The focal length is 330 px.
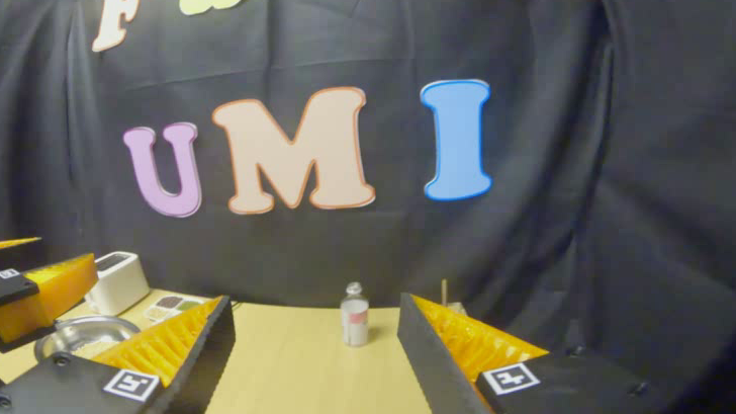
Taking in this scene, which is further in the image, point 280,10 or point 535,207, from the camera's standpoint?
point 535,207

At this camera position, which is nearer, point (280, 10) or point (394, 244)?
point (280, 10)

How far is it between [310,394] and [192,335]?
1.873ft

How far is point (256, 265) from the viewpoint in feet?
2.69

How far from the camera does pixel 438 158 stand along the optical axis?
702mm

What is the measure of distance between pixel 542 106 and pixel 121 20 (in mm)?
1156

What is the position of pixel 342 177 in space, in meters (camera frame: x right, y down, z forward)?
(-0.058, -0.075, 0.725)

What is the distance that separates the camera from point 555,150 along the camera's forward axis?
663 millimetres

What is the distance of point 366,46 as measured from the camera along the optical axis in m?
0.61

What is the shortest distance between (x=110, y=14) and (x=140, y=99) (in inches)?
14.01

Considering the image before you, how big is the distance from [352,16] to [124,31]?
65.8 centimetres

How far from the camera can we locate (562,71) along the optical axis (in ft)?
1.93

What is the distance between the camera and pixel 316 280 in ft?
2.73

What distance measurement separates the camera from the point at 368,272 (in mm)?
820

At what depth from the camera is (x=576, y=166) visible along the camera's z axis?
0.67m

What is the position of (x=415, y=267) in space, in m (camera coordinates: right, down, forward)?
(0.122, 0.176, 0.809)
